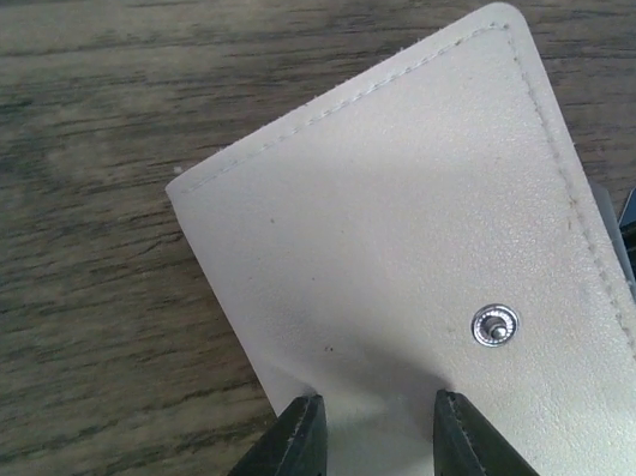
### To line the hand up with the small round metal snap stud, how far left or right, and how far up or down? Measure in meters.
I'd say 0.022 meters to the right and 0.021 meters up.

